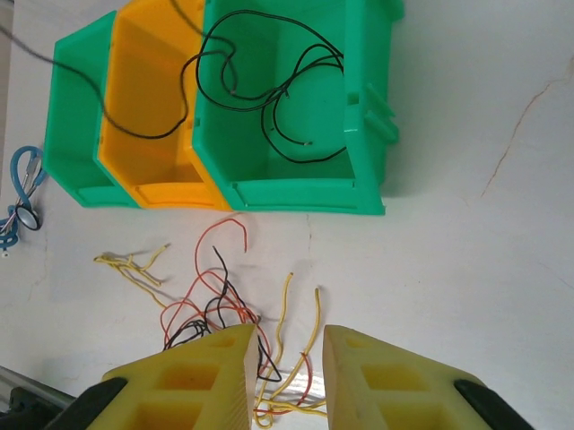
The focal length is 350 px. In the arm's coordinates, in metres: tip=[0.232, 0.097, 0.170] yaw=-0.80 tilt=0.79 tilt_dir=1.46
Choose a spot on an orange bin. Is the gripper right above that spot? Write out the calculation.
Orange bin: at (153, 171)
Where the gripper would land: (424, 291)
Error right in the image: about -0.243 m
Error up in the image: about 0.104 m
Image right, in the arm's axes = (cos(yaw), sin(yaw)) = (cos(-0.80), sin(-0.80)) = (0.697, -0.717)
Image up, in the arm's axes = (-sin(yaw), cos(yaw)) = (0.717, 0.697)
Move = error right * image right + error up * image up = -0.243 * (0.697, -0.717) + 0.104 * (0.717, 0.697) = (-0.095, 0.247) m
Goal = tip + move = (0.232, 0.097) + (-0.095, 0.247) = (0.137, 0.344) m
Distance to move = sqrt((-0.095)^2 + 0.247^2) = 0.265 m
Lined up (within 0.02 m)? 0.265 >= 0.02, so no
